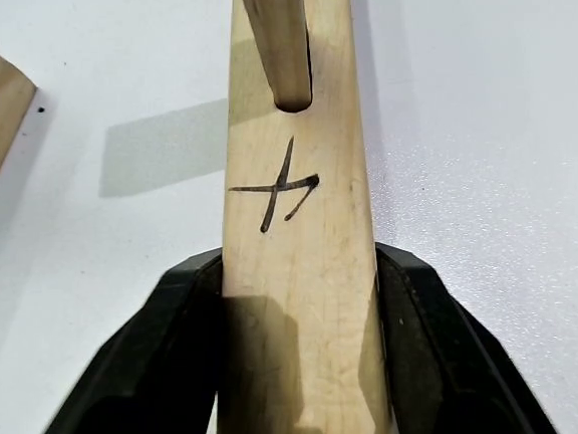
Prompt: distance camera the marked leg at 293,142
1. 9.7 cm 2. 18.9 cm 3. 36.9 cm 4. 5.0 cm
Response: 1.

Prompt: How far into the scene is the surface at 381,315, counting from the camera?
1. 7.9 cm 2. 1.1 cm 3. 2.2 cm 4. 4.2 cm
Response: 1.

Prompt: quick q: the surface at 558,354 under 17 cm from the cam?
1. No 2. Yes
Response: 2.

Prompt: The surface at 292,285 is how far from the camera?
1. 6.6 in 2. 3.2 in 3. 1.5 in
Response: 2.

